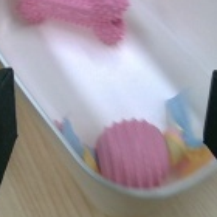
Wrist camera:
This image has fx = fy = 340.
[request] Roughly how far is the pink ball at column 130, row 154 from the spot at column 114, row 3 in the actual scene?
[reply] Estimated: 13.1 cm.
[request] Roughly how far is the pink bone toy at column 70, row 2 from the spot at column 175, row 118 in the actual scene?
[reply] Estimated: 14.3 cm.
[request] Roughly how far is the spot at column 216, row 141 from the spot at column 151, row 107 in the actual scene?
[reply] Estimated: 21.3 cm.
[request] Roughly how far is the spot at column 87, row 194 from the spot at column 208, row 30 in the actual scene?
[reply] Estimated: 17.6 cm.
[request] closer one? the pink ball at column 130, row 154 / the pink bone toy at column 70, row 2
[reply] Should be the pink ball.
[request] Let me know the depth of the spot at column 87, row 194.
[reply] Its depth is about 27.9 cm.
